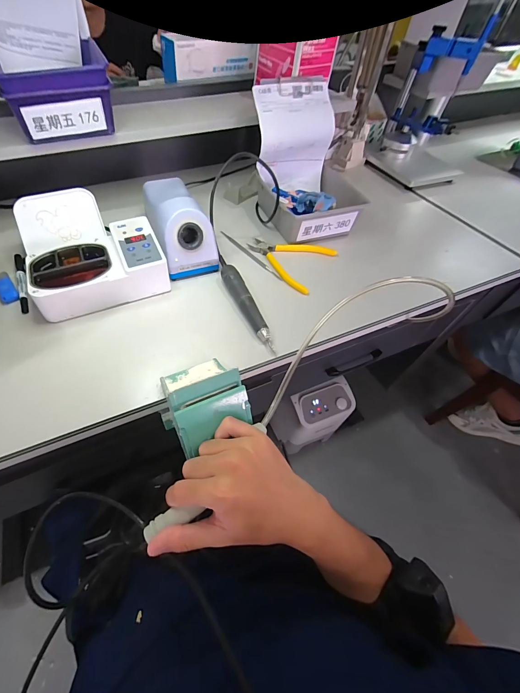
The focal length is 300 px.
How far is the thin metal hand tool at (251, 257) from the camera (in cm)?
52.4
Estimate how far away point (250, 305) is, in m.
0.420
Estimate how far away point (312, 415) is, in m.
1.000
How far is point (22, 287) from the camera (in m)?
0.461
